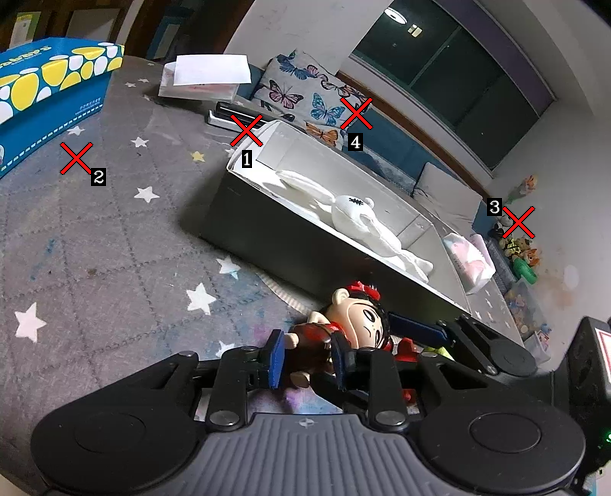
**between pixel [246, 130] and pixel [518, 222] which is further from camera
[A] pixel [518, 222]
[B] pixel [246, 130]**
A

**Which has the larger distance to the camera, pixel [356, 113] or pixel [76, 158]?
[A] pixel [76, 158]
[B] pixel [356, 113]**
B

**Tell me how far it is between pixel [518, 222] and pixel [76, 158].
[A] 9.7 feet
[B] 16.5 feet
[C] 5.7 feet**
A

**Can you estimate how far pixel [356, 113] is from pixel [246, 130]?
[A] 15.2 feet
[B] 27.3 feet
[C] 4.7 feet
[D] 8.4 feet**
C

